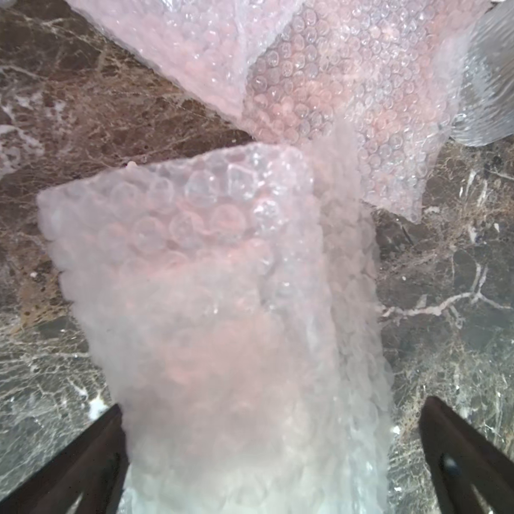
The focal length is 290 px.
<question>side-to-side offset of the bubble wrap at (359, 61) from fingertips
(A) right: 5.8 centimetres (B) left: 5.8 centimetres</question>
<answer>(A)</answer>
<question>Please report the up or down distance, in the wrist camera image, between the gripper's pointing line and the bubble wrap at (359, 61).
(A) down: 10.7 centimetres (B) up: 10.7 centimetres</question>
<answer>(B)</answer>
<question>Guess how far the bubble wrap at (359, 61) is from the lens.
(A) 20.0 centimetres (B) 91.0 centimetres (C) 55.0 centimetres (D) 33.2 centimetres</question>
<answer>(A)</answer>
